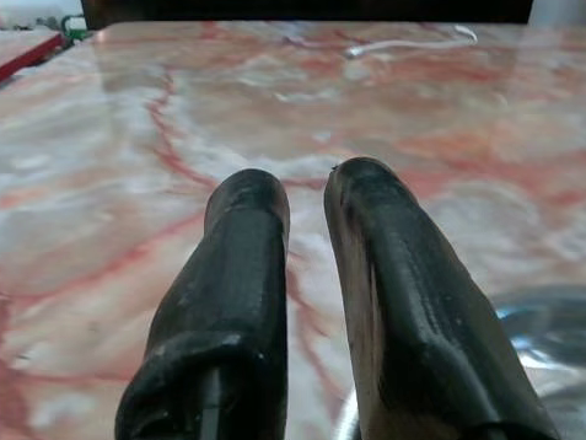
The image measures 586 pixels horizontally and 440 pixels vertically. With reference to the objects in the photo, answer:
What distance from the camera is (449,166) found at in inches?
15.51

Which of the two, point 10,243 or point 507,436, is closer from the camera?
point 507,436

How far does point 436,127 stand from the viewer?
0.462 metres

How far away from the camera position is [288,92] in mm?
550

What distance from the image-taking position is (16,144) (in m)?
0.447

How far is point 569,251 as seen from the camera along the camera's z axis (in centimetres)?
29.8

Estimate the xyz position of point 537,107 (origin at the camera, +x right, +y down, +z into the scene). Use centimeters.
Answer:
(24.7, -11.3, 50.3)

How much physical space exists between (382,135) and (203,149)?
0.521 feet

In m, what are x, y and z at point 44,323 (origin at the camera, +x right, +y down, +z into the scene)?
(-0.128, 0.053, 0.254)

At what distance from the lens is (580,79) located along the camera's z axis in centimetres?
58.8

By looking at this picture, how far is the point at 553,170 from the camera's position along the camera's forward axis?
0.389 m

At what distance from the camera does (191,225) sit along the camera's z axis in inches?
12.89

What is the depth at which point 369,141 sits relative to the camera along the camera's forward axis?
0.436 metres

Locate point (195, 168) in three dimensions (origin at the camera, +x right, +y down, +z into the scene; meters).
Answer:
(-0.077, -0.041, 0.397)

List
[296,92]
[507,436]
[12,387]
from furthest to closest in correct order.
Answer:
[296,92] > [12,387] > [507,436]

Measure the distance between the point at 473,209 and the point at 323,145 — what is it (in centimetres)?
14.4

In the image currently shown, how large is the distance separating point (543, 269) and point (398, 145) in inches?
7.06

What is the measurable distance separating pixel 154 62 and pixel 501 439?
27.50 inches

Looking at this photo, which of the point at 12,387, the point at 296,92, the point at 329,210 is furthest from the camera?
the point at 296,92

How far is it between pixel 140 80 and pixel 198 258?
0.584m

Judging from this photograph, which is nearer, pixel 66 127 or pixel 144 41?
pixel 66 127

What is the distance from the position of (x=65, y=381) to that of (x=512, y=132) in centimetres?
40.9

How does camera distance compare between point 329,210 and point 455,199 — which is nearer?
point 329,210
